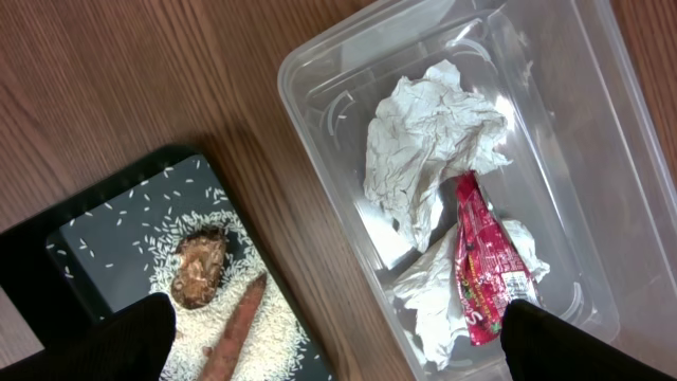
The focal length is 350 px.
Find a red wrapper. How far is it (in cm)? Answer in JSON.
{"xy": [494, 279], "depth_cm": 27.1}
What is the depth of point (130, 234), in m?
0.297
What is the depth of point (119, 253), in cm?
29.9
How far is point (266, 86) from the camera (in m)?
0.289
